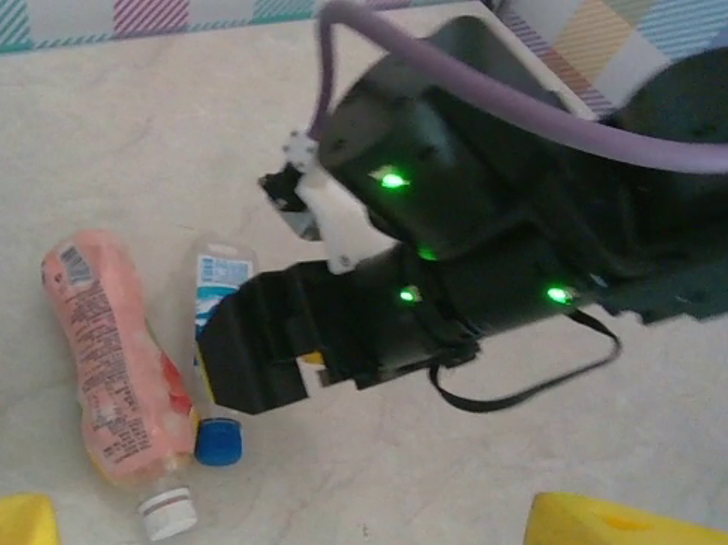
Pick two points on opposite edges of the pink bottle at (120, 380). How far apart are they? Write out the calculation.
Real span: about 20.5 cm
Edges: (66, 240), (179, 531)
Span in the image = sqrt((179 - 66)^2 + (531 - 240)^2) = 312 px
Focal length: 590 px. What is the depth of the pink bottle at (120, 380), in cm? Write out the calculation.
Depth = focal length * real span / span in the image = 590 * 20.5 / 312 = 38.8 cm
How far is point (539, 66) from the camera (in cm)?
81.0
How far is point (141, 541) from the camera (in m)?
0.366
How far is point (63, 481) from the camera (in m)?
0.374
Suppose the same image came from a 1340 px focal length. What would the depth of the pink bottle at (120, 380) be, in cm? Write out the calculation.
Depth = focal length * real span / span in the image = 1340 * 20.5 / 312 = 88.0 cm
